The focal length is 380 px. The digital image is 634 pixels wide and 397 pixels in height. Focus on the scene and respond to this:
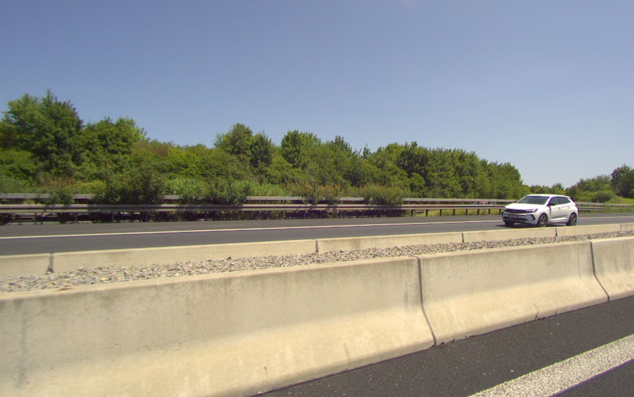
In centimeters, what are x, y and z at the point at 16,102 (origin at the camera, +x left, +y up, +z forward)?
(2733, 843, 3452)

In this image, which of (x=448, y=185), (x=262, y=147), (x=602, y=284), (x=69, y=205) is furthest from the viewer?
(x=448, y=185)

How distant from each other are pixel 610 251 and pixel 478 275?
10.6ft

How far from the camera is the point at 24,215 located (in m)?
16.9

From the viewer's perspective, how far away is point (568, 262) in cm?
534

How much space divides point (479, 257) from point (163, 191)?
52.3ft

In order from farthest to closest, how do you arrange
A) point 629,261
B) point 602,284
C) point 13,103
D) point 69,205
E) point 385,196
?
point 13,103 → point 385,196 → point 69,205 → point 629,261 → point 602,284

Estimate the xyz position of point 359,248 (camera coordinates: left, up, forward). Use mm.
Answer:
(-686, -778, 6185)

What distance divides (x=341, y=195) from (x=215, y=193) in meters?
7.48

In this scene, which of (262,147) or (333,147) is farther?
(333,147)

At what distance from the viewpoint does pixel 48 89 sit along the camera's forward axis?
37388 millimetres

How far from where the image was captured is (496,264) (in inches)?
178

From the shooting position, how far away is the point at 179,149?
43740mm

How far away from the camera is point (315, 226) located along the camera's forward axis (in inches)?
590

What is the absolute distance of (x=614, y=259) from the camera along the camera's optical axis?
6076 mm

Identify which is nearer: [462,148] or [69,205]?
[69,205]

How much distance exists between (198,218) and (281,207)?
185 inches

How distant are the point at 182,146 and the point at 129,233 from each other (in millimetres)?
37575

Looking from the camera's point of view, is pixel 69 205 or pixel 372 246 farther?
pixel 69 205

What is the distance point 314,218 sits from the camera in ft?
61.5

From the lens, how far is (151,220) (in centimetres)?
1571

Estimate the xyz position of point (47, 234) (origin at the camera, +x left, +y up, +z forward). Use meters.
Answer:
(7.91, -1.01, 11.21)

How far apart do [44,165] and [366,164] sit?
141ft
